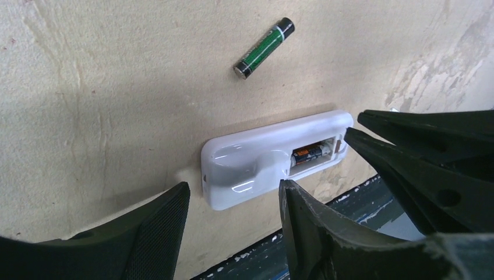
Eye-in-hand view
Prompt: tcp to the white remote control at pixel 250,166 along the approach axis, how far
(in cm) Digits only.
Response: 1

